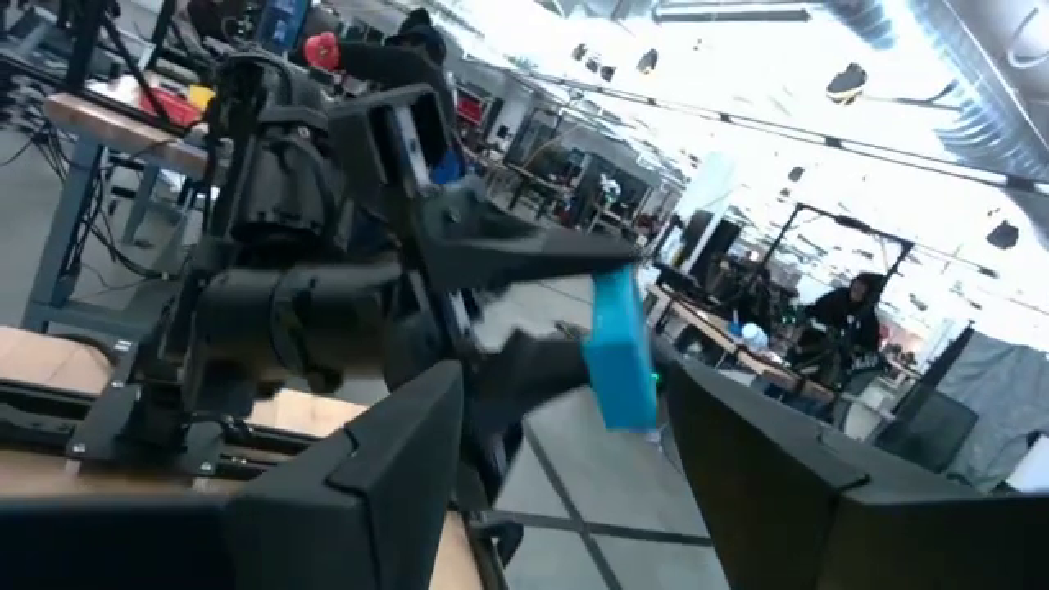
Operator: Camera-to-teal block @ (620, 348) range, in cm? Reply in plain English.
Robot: Roughly 15.4cm.
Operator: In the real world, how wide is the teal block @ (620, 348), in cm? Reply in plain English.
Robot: It measures about 1.9cm.
